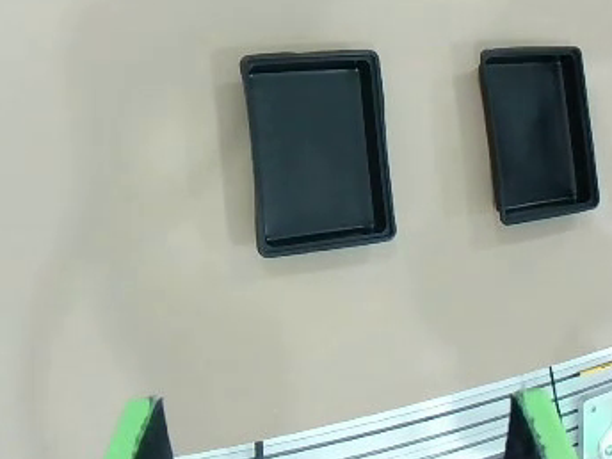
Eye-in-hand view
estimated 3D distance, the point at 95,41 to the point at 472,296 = 18.7 inches
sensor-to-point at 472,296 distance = 27.1 inches
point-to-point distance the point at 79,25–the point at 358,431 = 23.5 inches
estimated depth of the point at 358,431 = 32.1 inches
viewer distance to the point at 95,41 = 22.5 inches
